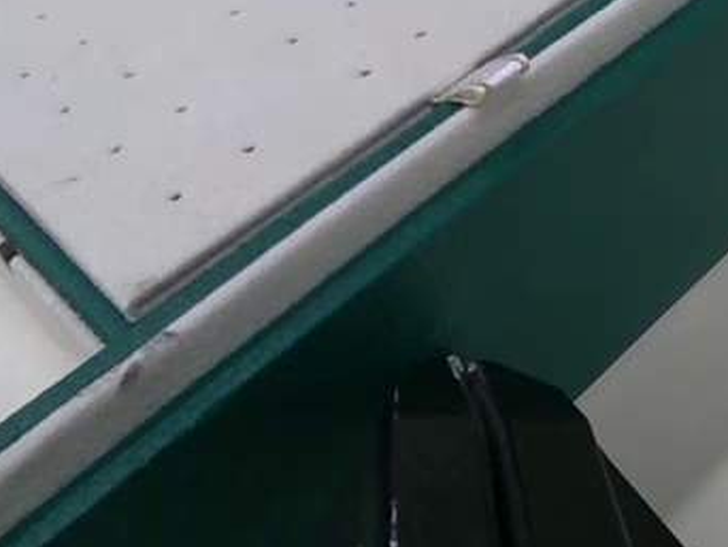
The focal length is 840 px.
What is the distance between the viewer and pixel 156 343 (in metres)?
0.081

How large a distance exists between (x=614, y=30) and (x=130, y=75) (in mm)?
66

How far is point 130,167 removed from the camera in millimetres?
104

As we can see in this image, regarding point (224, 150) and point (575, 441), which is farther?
point (224, 150)

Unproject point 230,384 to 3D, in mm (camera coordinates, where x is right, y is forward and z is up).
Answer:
(-13, 83, -11)

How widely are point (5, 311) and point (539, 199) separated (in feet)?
0.252

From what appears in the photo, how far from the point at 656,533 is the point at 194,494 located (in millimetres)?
45

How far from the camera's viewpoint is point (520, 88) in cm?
9.8

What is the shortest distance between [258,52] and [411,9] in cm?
2.2

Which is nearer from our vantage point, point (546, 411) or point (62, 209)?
point (546, 411)

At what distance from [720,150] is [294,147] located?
71 millimetres

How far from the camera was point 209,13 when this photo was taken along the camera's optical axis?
0.126m

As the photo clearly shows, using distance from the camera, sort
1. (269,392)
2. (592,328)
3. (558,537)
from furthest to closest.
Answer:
(592,328), (269,392), (558,537)

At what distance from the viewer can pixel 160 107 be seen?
112 mm

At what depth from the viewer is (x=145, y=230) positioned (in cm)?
9.5

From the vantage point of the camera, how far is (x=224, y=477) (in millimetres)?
87

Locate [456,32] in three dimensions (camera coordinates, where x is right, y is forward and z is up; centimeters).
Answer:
(1.2, 11.0, 3.1)

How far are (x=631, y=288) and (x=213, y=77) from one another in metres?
0.072

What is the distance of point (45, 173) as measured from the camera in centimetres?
10.7

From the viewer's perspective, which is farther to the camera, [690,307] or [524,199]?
[690,307]

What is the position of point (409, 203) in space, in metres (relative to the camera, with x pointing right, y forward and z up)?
(0.005, 0.094, 0.008)

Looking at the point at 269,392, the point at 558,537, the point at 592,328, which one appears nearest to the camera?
the point at 558,537

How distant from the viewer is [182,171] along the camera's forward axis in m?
0.102
